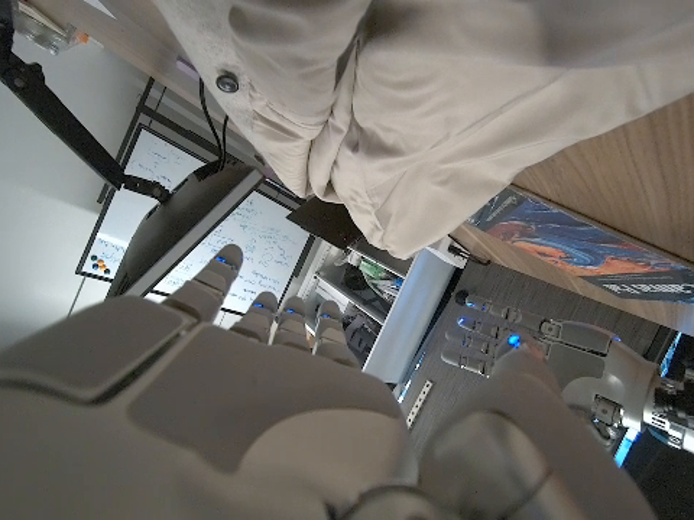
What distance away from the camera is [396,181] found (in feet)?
0.945

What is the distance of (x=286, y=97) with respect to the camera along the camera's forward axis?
0.590 feet

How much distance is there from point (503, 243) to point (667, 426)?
0.351 metres

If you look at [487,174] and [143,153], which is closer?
[487,174]

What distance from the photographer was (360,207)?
36.1 centimetres

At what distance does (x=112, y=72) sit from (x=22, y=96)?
4.594 feet

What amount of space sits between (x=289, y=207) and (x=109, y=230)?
1.016 m

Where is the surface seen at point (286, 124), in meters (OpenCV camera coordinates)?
(-0.047, -0.099, 0.259)

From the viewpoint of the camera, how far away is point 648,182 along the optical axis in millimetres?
228

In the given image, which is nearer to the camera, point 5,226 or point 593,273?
point 593,273

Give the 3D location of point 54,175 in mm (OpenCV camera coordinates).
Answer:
(-1524, -406, 1723)

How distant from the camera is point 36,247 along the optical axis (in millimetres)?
1763

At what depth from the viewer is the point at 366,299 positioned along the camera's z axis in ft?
7.434

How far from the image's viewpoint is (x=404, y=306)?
1.912 meters

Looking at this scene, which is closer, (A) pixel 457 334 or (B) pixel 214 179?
(A) pixel 457 334

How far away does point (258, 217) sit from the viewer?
6.969 ft

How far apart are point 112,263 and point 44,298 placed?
18.03 inches
